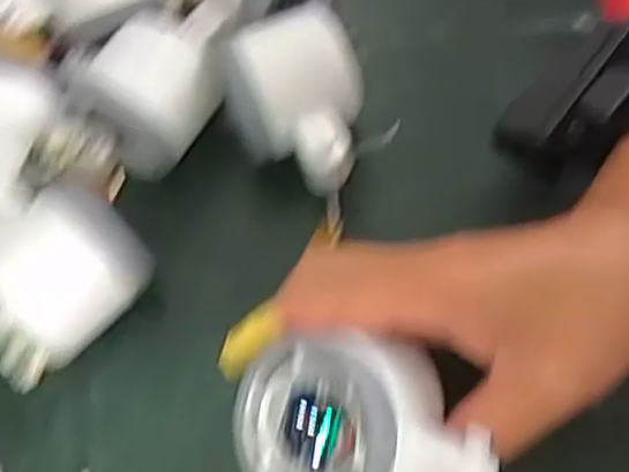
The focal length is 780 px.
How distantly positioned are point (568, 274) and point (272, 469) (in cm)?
11.9

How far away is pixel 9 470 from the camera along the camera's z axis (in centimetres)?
32.2

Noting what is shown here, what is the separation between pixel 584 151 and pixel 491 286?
8.1 cm

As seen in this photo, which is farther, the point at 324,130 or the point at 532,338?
the point at 324,130

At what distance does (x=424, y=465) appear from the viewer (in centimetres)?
25.5

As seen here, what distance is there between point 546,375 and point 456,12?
20.9 cm

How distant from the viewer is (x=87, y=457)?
1.054ft

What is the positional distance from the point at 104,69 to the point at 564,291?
21.1cm

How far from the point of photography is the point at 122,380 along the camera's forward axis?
0.333 m

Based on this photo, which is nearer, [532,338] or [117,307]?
[532,338]

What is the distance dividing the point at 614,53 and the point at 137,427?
249 millimetres

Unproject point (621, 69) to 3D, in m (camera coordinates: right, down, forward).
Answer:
(0.125, -0.068, 0.313)

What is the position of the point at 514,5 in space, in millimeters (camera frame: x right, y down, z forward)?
(103, -119, 394)

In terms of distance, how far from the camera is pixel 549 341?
0.260 metres

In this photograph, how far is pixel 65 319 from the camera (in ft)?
1.039

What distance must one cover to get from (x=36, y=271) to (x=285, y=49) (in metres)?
0.141

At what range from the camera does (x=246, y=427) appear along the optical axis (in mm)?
274

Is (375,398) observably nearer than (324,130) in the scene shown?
Yes

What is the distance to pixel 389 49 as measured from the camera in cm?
38.5

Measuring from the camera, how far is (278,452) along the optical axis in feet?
0.877

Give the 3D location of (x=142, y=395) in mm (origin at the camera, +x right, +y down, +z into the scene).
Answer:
(-72, 66, 328)
